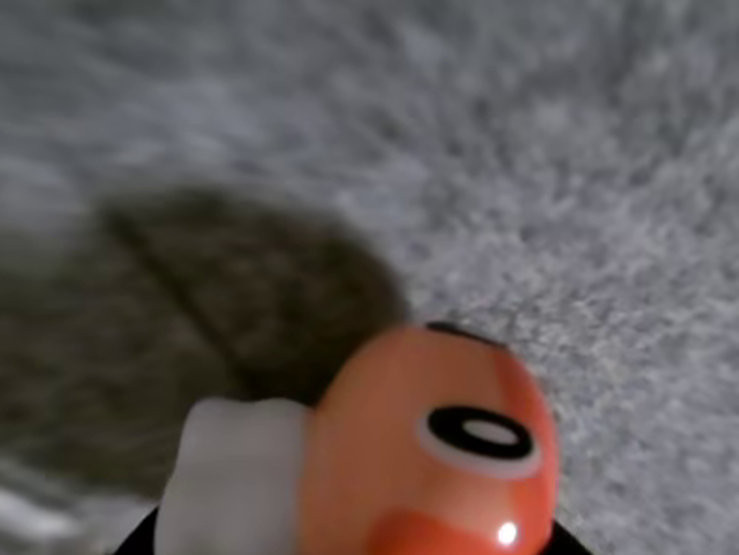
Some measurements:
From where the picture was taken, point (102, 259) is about 8.5cm away.
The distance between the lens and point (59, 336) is 8.8cm.
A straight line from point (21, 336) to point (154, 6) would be 7.0cm long.
